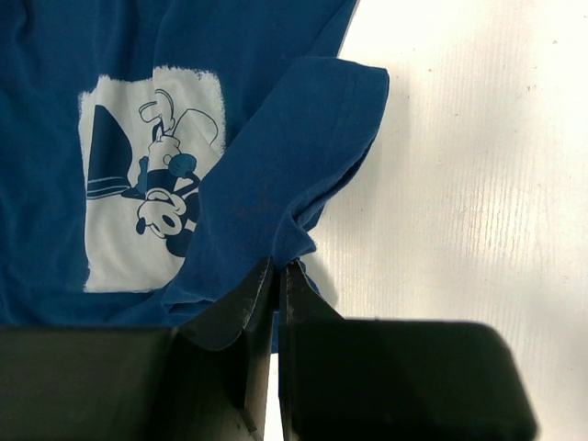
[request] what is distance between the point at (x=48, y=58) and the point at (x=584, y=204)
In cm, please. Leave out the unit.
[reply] 45.1
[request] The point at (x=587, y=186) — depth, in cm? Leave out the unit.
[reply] 26.7
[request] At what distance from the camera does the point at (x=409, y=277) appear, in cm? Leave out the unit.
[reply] 29.3
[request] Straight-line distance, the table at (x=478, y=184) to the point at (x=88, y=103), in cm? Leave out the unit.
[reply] 32.9
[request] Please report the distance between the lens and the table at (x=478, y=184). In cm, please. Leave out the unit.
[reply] 27.7
